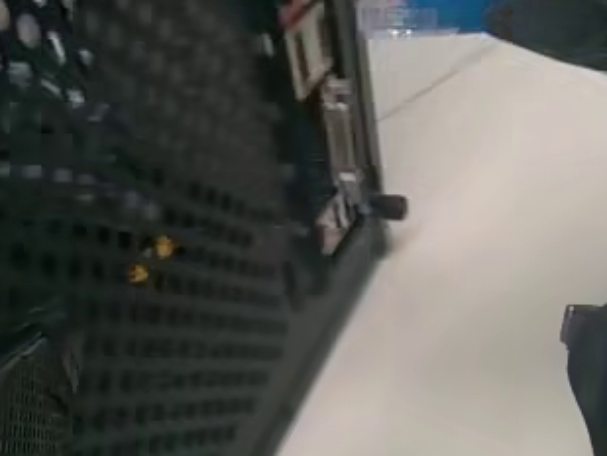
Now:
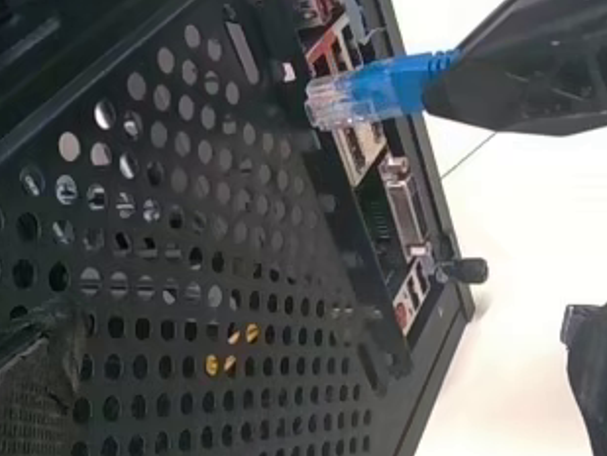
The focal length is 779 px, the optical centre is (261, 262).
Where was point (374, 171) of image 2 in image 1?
[317, 89]
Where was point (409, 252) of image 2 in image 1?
[338, 177]
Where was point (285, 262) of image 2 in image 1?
[225, 159]
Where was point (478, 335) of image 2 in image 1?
[393, 271]
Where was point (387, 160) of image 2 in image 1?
[330, 80]
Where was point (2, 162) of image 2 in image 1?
out of view
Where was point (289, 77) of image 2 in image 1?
out of view
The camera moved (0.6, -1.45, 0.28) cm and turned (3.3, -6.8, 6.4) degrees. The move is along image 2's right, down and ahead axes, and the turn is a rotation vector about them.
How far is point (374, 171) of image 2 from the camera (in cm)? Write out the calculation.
Match in image 1: (317, 89)
Lens distortion: small
With the camera's turn undone = (317, 89) rotated by (-3.3, 6.8, -6.4) degrees = (392, 123)
Parallax in y = 123 - 171 = -48 px
Pixels from centre = 123 - 262 = -139 px
Depth = (focal length · move down - pixels from centre · move ahead) / parallax = (779 · (-1.45) - (-139) · 0.28) / (-48) = (-1129.55 - (-38.92)) / (-48) = -1090.63 / (-48) = 22.7 cm
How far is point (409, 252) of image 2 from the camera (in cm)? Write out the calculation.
Match in image 1: (338, 177)
Lens distortion: small
With the camera's turn undone = (338, 177) rotated by (-3.3, 6.8, -6.4) degrees = (424, 208)
Parallax in y = 208 - 252 = -44 px
Pixels from centre = 208 - 262 = -54 px
Depth = (focal length · move down - pixels from centre · move ahead) / parallax = (779 · (-1.45) - (-54) · 0.28) / (-44) = (-1129.55 - (-15.12)) / (-44) = -1114.43 / (-44) = 25.3 cm
